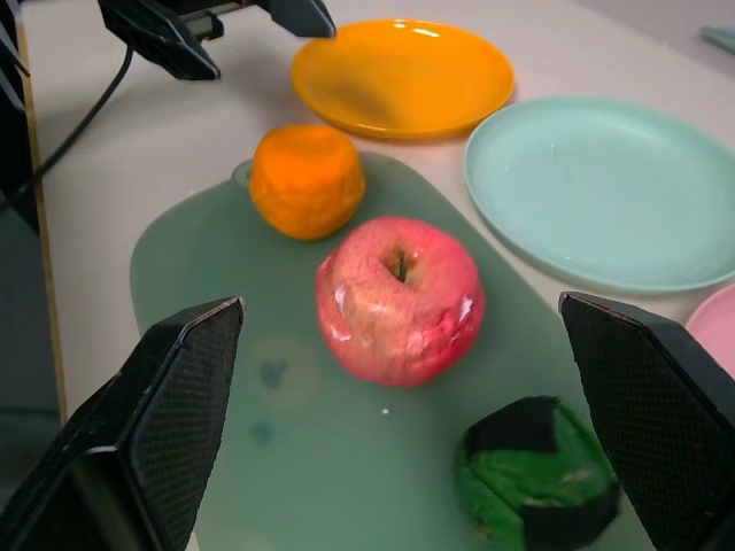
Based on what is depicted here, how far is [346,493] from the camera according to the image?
8.04 inches

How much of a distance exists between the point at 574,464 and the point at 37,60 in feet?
1.88

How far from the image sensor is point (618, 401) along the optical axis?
3.09 inches

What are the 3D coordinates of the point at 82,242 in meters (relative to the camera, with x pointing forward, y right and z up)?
(0.303, -0.187, 0.022)

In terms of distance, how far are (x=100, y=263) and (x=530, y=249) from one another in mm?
274

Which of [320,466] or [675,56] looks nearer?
[320,466]

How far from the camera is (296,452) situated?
0.22m

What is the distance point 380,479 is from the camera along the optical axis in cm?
20.8

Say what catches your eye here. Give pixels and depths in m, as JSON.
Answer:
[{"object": "green vegetable", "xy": [534, 475], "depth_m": 0.158}]

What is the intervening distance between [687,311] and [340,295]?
0.21m

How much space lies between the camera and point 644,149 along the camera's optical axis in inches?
14.18

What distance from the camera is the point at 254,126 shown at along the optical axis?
380 mm

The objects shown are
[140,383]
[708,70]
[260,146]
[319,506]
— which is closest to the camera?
[140,383]

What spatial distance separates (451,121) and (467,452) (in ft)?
0.96

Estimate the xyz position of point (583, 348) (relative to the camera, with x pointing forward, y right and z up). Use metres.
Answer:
(0.091, 0.045, -0.015)

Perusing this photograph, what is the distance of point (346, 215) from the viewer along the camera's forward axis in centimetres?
28.2

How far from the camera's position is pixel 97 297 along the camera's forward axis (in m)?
0.27

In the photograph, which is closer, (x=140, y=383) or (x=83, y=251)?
(x=140, y=383)
